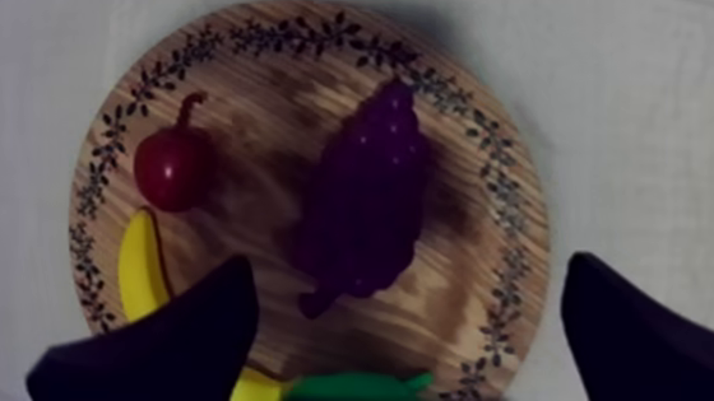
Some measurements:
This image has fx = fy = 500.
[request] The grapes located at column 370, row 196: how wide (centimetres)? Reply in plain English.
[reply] Maybe 6.2 centimetres.
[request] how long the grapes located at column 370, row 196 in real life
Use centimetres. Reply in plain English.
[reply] My estimate is 12.7 centimetres.
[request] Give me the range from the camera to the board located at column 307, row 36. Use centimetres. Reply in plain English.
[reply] 26.6 centimetres, roughly.
